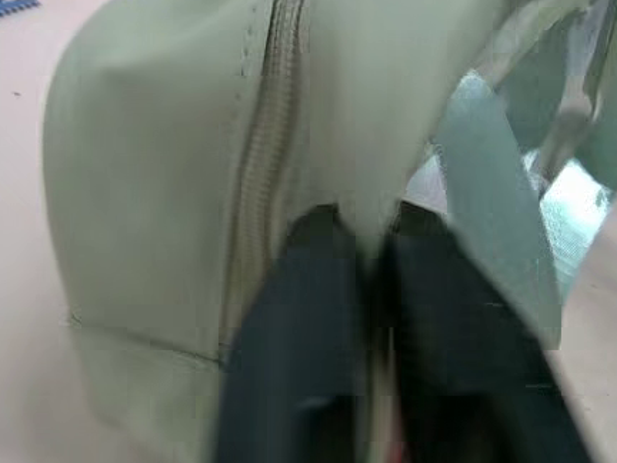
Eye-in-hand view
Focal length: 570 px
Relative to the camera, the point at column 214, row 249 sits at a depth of 12 cm.
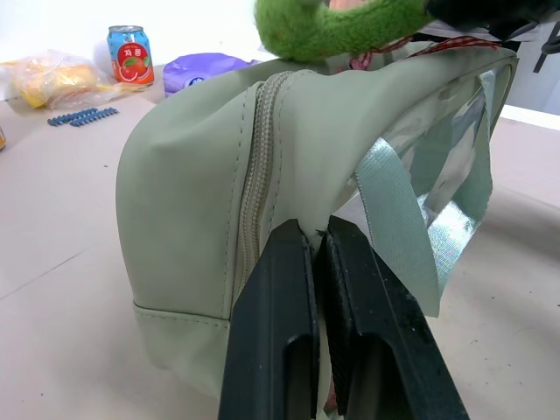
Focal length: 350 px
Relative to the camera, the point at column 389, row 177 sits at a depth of 10 cm.
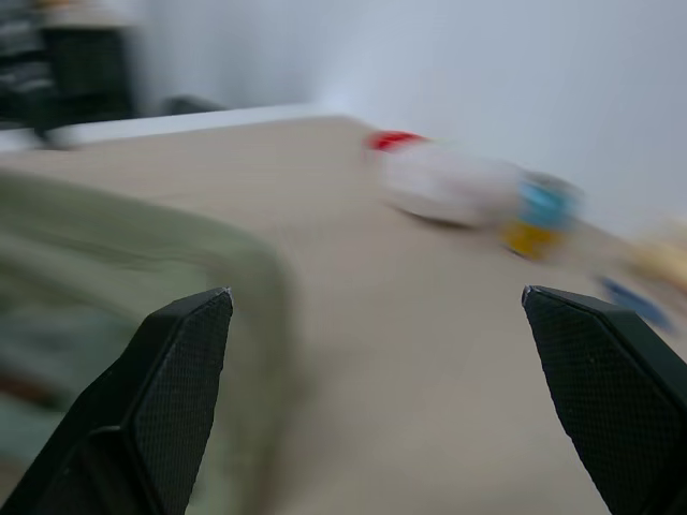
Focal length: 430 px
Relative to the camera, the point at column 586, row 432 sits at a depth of 8 cm.
